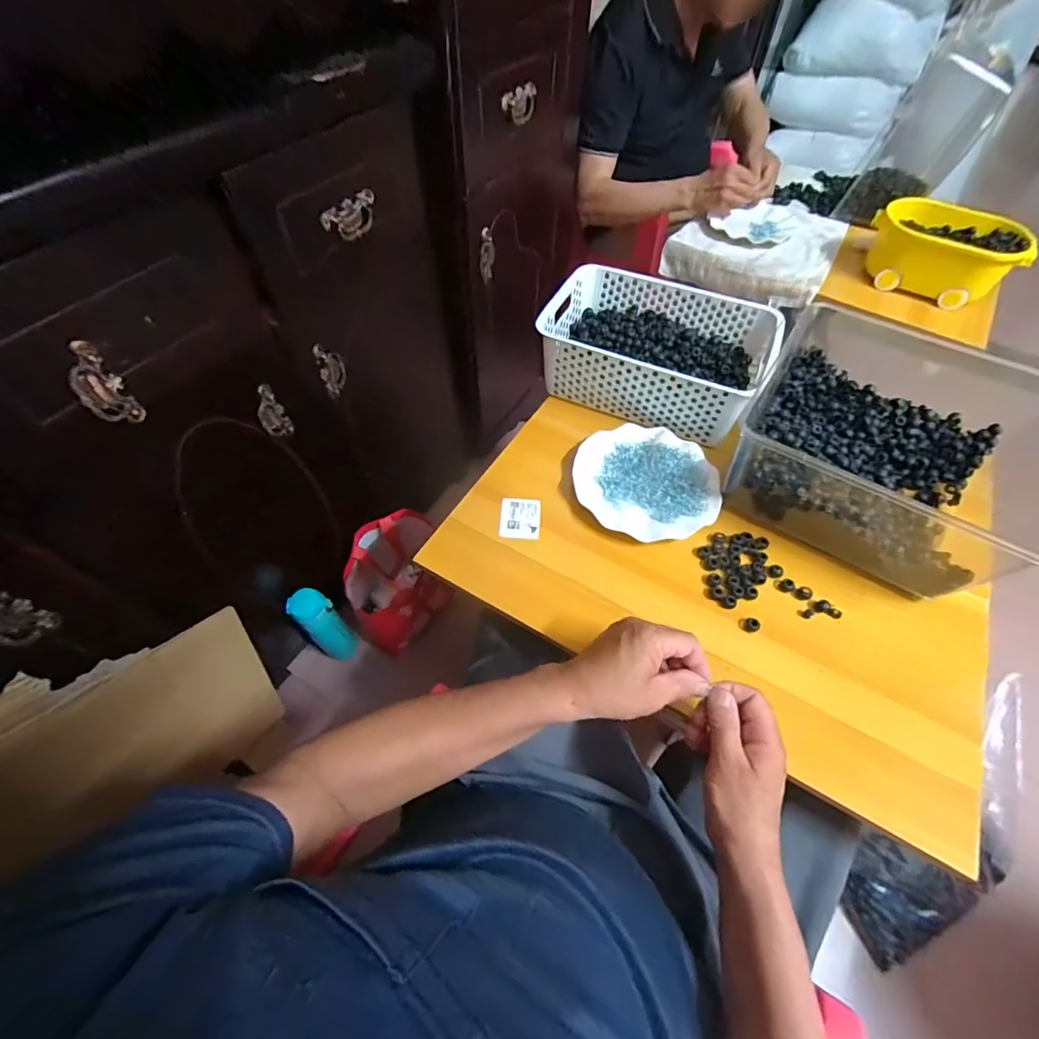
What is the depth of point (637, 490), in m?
0.614
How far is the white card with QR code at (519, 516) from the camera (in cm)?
60.5
